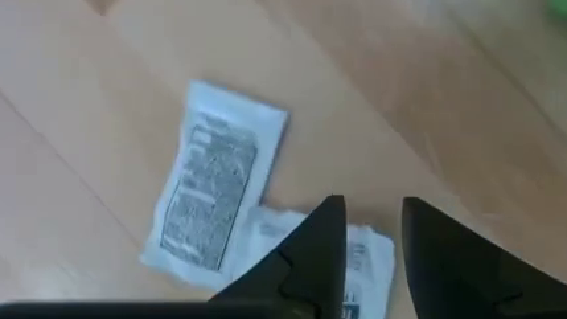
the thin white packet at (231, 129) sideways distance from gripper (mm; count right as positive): -44
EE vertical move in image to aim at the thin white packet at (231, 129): up
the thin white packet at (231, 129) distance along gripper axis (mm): 33
